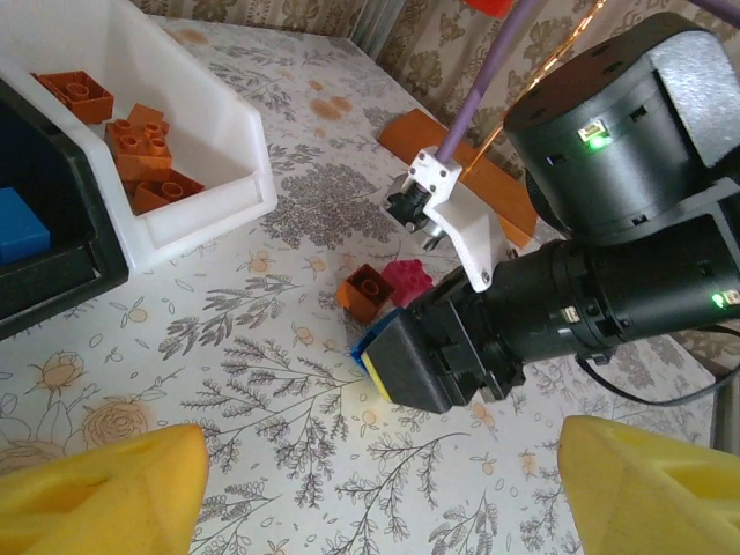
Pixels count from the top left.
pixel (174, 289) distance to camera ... 274 mm
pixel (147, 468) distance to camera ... 72 mm
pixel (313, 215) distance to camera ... 385 mm
